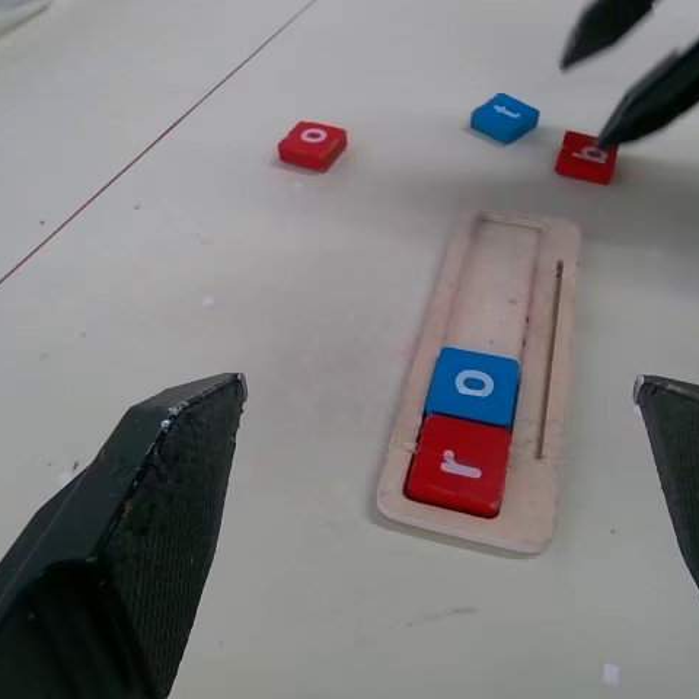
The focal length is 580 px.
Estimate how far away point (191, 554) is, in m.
0.08
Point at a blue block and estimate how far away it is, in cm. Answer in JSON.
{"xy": [474, 386], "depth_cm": 20.6}
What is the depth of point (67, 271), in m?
0.25
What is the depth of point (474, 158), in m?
0.31
